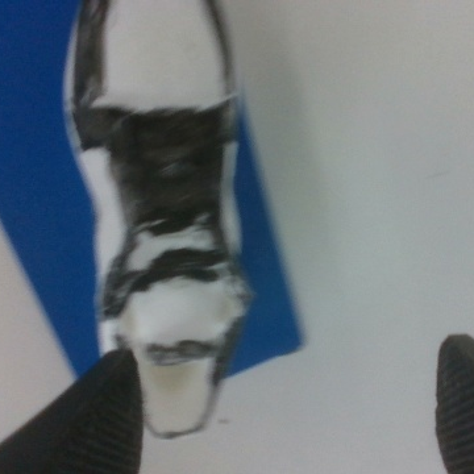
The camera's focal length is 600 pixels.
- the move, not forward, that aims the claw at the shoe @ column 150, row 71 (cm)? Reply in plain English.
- Shift it 4.1 cm left and 5.5 cm up.
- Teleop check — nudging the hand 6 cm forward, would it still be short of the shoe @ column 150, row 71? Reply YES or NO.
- YES
